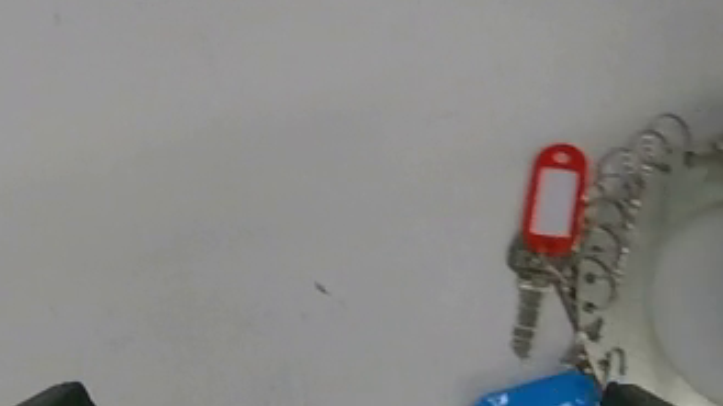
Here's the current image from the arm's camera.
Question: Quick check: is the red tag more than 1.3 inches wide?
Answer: no

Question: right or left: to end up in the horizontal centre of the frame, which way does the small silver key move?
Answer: left

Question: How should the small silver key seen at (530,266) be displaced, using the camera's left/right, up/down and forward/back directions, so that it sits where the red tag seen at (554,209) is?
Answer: right: 0.4 inches, then up: 0.9 inches, then forward: 0.2 inches

